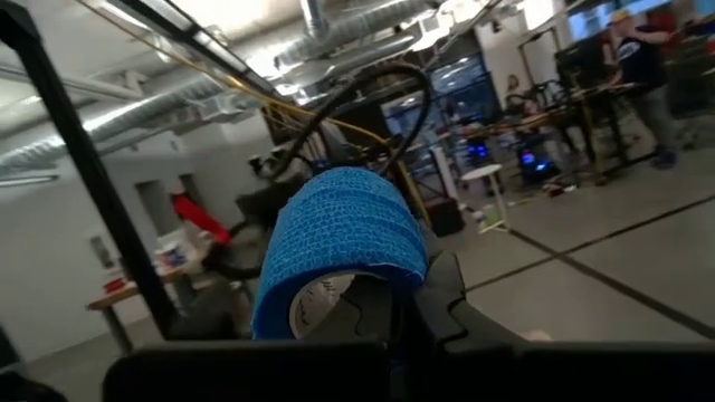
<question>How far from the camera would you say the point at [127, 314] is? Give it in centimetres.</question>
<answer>It's roughly 399.9 cm from the lens.</answer>
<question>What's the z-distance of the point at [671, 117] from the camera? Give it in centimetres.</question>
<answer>Depth: 376.9 cm.</answer>
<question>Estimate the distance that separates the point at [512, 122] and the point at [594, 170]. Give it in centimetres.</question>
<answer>Approximately 116.7 cm.</answer>
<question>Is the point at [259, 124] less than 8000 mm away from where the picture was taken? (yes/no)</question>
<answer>Yes</answer>
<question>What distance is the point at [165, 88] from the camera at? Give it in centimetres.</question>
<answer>About 405.2 cm.</answer>
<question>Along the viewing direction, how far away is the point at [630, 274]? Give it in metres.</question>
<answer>Close to 2.288 m.</answer>
